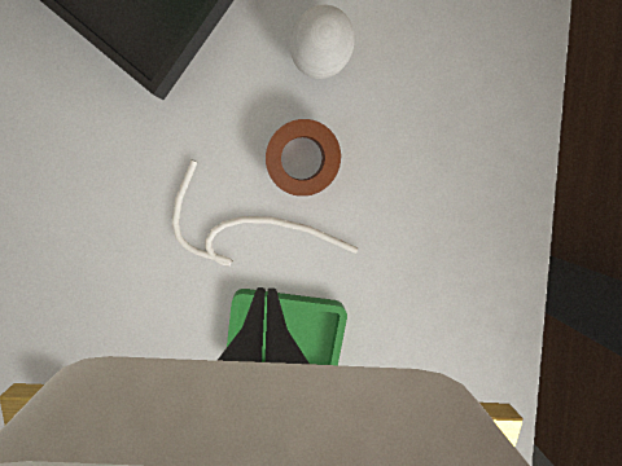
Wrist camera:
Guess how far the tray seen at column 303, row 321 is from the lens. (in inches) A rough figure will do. 11 in
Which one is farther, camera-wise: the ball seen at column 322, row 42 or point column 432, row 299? point column 432, row 299
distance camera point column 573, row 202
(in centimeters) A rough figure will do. 61 cm
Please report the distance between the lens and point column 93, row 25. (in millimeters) 217 mm
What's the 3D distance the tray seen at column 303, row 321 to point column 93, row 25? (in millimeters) 281 mm
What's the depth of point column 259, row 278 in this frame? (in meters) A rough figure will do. 0.28 m
